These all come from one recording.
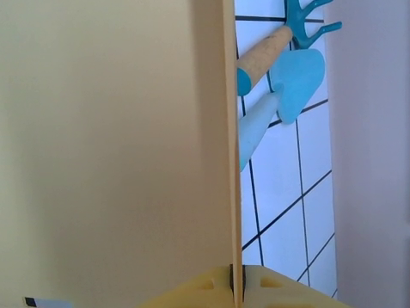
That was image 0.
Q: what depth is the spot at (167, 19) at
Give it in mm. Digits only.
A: 140
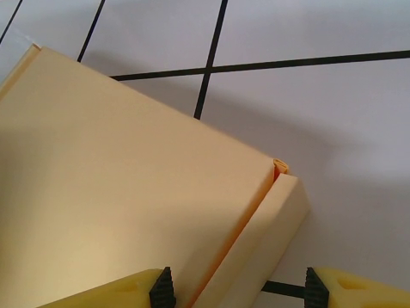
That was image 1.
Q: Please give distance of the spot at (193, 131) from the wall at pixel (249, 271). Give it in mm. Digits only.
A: 50
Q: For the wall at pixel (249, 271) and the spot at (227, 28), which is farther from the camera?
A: spot at (227, 28)
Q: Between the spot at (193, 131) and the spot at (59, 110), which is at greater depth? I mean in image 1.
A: spot at (59, 110)
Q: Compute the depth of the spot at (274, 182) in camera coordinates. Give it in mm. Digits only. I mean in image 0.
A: 348
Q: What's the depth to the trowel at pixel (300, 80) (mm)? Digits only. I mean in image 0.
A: 348
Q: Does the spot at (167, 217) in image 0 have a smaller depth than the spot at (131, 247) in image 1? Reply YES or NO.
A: NO
